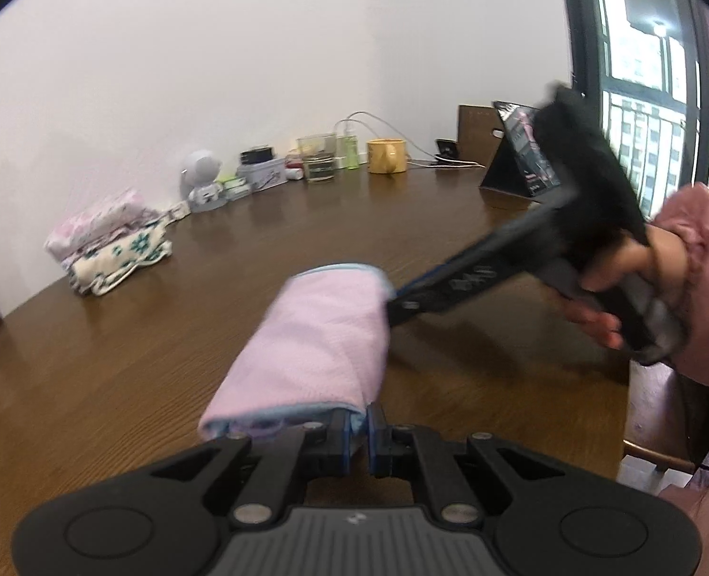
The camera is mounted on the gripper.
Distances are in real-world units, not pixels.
Estimate the distance that separates the point at (530, 57) and the point at (165, 243).
Answer:
158.6 cm
Say how far the point at (464, 375) is from the point at (69, 251).
Answer:
50.5 cm
Please report the distance between the lens and the point at (97, 402).
Answer:
22.0 cm
Where along the depth axis is the point at (69, 251), counting from the camera?
Answer:
36.9 cm
